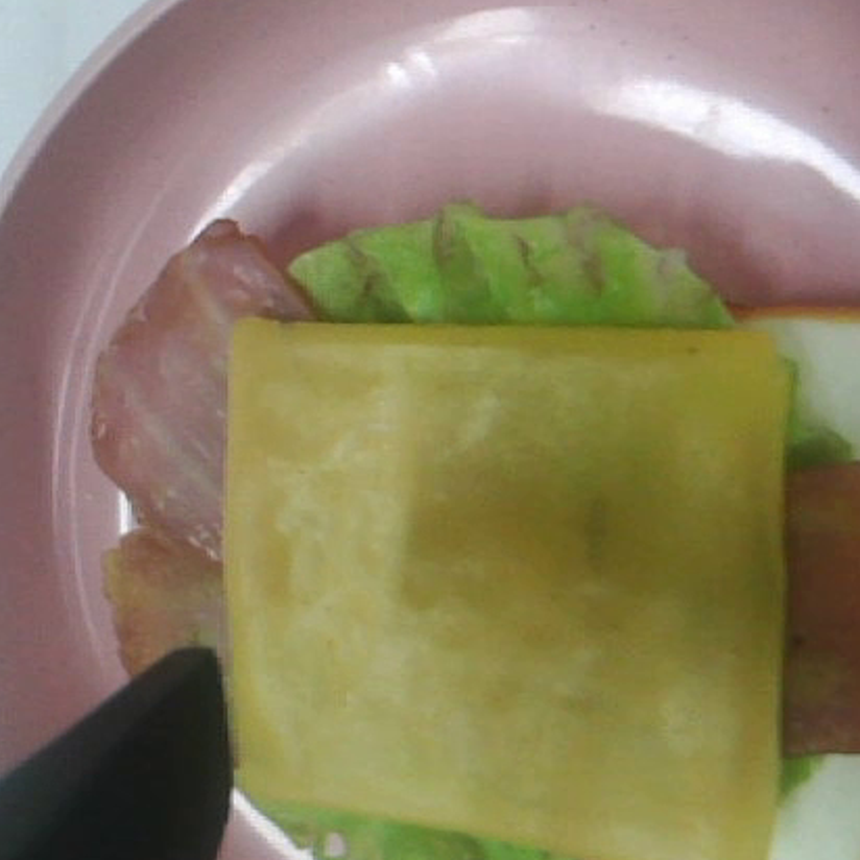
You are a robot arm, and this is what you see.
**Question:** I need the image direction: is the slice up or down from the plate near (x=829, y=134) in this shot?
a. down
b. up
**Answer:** a.

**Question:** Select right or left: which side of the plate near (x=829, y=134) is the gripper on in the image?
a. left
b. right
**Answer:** a.

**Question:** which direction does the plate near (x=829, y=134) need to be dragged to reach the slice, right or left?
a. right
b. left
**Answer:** b.

